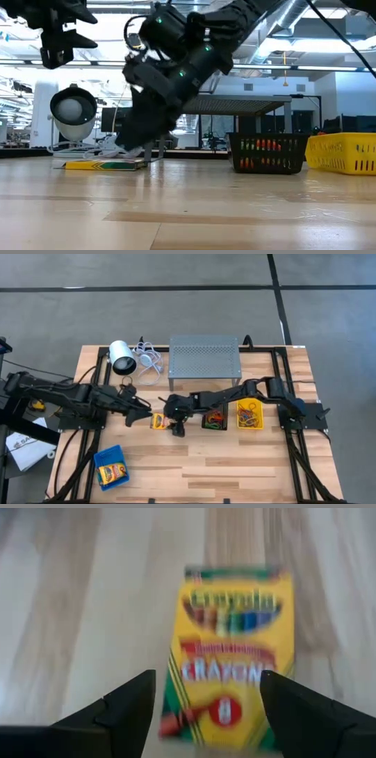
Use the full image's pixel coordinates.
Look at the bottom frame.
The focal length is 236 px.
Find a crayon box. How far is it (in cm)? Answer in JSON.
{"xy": [230, 656], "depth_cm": 11.6}
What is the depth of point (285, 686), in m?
0.085
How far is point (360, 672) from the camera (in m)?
0.130
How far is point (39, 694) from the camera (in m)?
0.155
